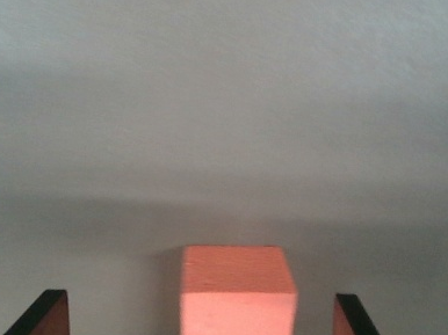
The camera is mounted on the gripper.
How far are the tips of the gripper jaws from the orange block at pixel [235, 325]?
3.0 in

